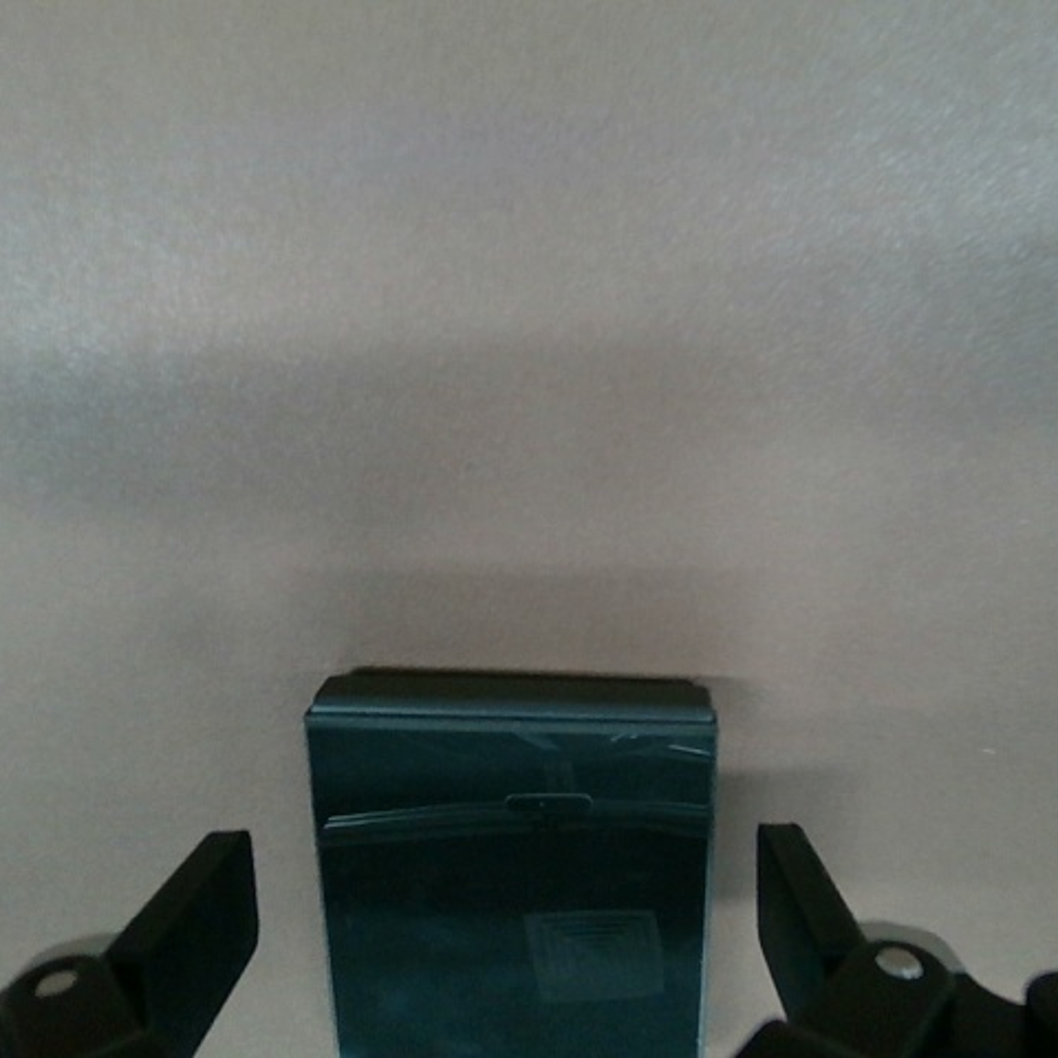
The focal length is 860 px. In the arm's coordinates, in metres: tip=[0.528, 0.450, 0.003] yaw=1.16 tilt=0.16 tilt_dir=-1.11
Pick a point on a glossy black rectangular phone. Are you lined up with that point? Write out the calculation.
Glossy black rectangular phone: pixel (512, 871)
Spot straight below the gripper: (506, 842)
Gap right in the picture ≈ 0.003 m
Gap up in the picture ≈ 0.006 m, after correcting for the viewing angle (in raw pixels, the point is below the landing spot)
Picture right, in the arm's axes = (cos(yaw), sin(yaw)) = (cos(1.16), sin(1.16)) = (0.399, 0.917)
Picture up, in the arm's axes = (-sin(yaw), cos(yaw)) = (-0.917, 0.399)
Move = gap right · picture right + gap up · picture up = 0.003 · (0.399, 0.917) + 0.006 · (-0.917, 0.399) = (-0.004, 0.005) m
New position = tip + move = (0.528, 0.450) + (-0.004, 0.005) = (0.524, 0.455) m
Length of the move = √((-0.004)² + 0.005²) = 0.006 m
Lined up (within 0.02 m)? 0.006 < 0.02, so yes
